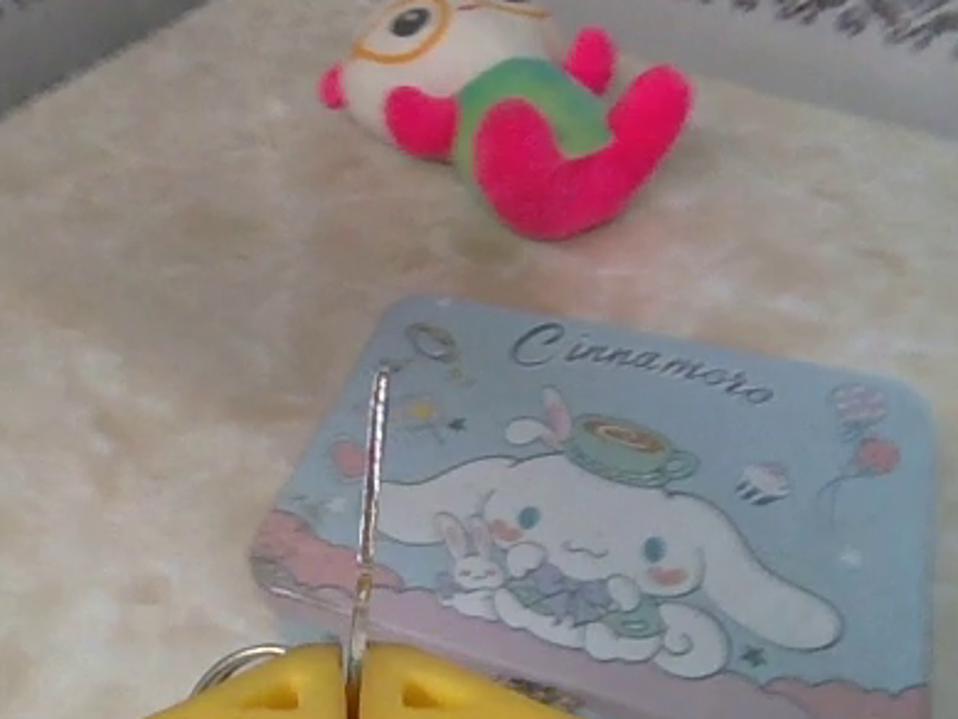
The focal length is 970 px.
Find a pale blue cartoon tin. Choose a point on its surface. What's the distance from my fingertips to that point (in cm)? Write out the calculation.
Where the fingertips would meet: pixel (346, 698), depth ~ 9.3 cm
Pale blue cartoon tin: pixel (666, 533), depth ~ 26.5 cm
Forward = object depth - fingertip depth = 26.5 - 9.3 = 17.2 cm
Right of the fingertips ~ 8.9 cm
Down from the fingertips ~ 2.0 cm
Total distance = sqrt(forward**2 + right**2 + down**2) = sqrt(17.2**2 + 8.9**2 + 2.0**2) = 19.5 cm
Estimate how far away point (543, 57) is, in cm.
49.0
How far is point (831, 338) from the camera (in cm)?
41.1
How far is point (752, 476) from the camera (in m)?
0.275
